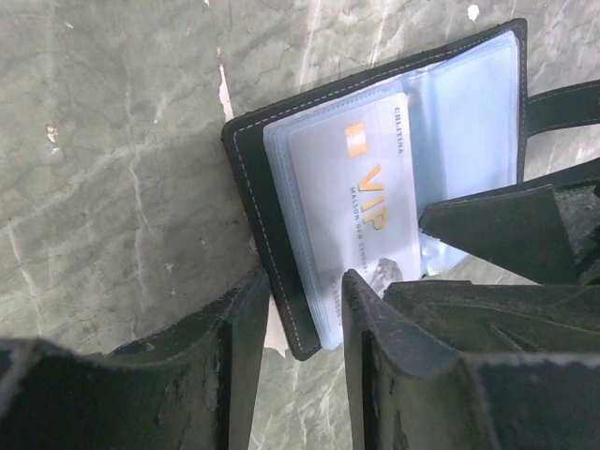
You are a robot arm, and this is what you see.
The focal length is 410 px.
Q: depth of the point at (397, 319)
Roughly is fine. Answer in a sentence.
A: Measured from the camera, the point at (397, 319) is 9 centimetres away.
Q: depth of the point at (307, 221)
Roughly is fine. Answer in a sentence.
A: Measured from the camera, the point at (307, 221) is 14 centimetres away.
Q: depth of the point at (339, 172)
Roughly is fine. Answer in a sentence.
A: Measured from the camera, the point at (339, 172) is 14 centimetres away.
Q: depth of the point at (366, 325)
Roughly is fine. Answer in a sentence.
A: Measured from the camera, the point at (366, 325) is 9 centimetres away.
Q: depth of the point at (484, 44)
Roughly is fine. Answer in a sentence.
A: Measured from the camera, the point at (484, 44) is 17 centimetres away.
